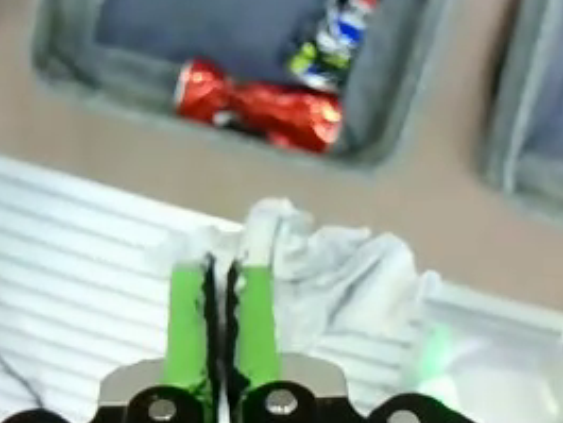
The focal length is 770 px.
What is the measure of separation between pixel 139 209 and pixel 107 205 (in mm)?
34

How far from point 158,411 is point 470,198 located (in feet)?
1.927

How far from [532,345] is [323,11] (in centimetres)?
51.4

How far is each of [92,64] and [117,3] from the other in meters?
0.054

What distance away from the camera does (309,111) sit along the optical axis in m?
0.574

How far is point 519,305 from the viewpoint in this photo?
34.21 inches

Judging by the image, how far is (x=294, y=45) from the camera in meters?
0.602

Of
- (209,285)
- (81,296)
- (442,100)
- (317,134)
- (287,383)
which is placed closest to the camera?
(287,383)

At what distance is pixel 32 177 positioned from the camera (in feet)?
2.584

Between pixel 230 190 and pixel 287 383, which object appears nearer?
pixel 287 383

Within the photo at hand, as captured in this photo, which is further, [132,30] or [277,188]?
[277,188]

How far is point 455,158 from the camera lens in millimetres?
651

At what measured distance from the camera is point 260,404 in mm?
113

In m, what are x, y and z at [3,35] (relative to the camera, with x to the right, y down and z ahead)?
(-0.227, -0.142, 0.597)

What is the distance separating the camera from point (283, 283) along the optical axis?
15.6 cm

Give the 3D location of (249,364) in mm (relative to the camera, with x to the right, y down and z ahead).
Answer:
(-5, 25, 124)

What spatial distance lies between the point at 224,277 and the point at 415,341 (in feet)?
2.464

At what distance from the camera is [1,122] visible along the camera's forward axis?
623 mm

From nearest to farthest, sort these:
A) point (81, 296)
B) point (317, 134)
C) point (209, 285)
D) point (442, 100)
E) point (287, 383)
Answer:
point (287, 383) < point (209, 285) < point (317, 134) < point (442, 100) < point (81, 296)

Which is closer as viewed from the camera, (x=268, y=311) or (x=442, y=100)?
(x=268, y=311)

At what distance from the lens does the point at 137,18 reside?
1.940ft

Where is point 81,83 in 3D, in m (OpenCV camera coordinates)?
(-0.153, -0.097, 0.577)

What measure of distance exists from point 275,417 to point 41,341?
31.80 inches
